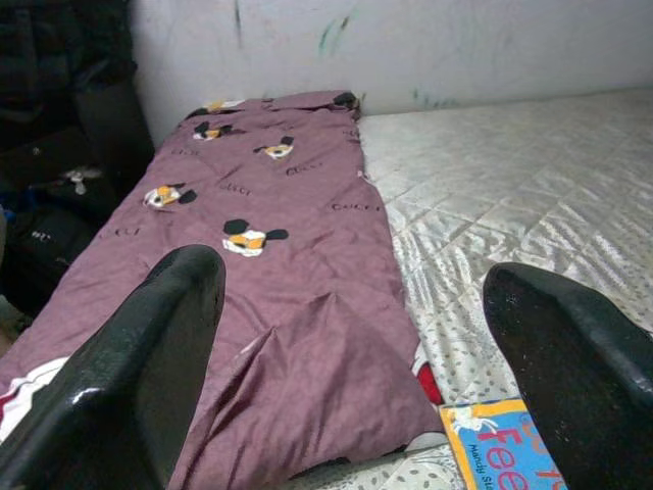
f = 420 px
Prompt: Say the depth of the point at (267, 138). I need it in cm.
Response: 124.8 centimetres.

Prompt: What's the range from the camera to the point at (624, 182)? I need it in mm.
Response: 911 millimetres.

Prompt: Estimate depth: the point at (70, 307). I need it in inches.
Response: 27.0 inches.

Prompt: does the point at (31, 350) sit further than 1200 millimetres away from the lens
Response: No.

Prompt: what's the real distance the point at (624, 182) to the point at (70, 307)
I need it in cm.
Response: 113.0 centimetres.

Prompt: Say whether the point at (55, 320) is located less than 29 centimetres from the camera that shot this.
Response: No.

